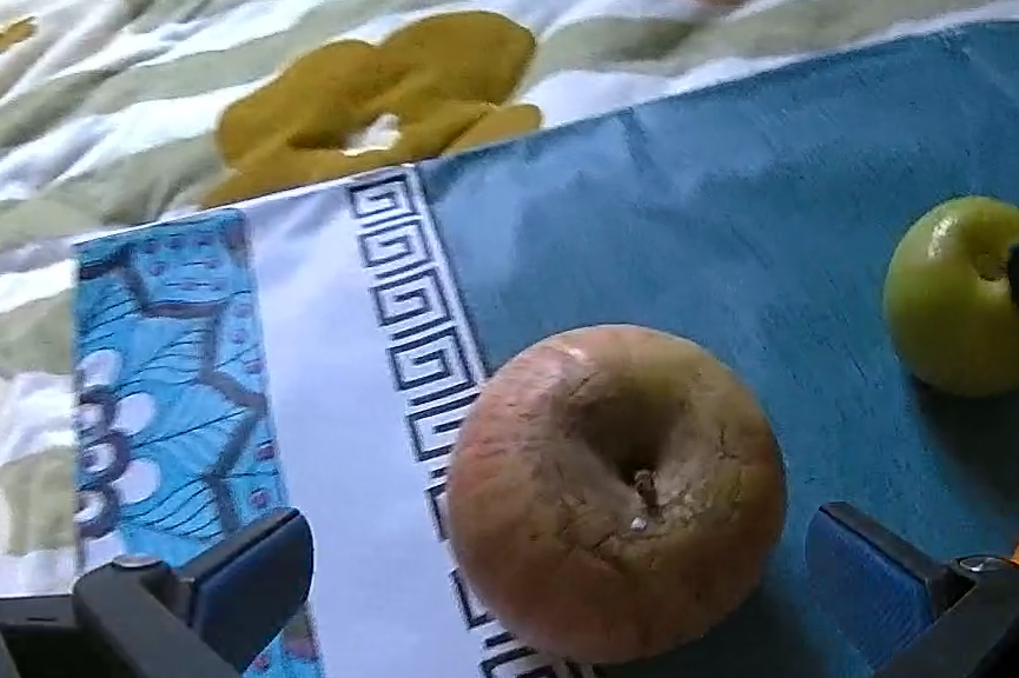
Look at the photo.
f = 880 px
From this photo, how wide is the brownish apple at (616,472) in inches? Tell me briefly.
About 2.7 inches.

Could you tell me how far apart the green apple at (963,339) and the brownish apple at (616,472) really are in inches? Tell me briefly.
It comes to 4.1 inches.

Checking: how far is the brownish apple at (616,472) from my camera right now in inches? Tell me briefly.
It's roughly 6.6 inches from the lens.

Estimate depth: the green apple at (963,339). (Unit: inches) Tell me briefly.
Depth: 8.3 inches.

